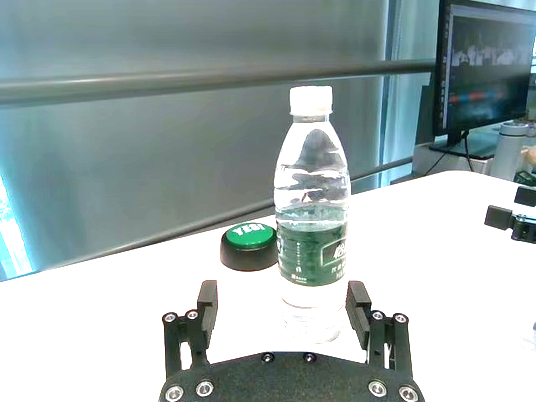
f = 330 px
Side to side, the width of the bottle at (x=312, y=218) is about 60 mm.
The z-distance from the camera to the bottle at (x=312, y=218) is 256 mm.
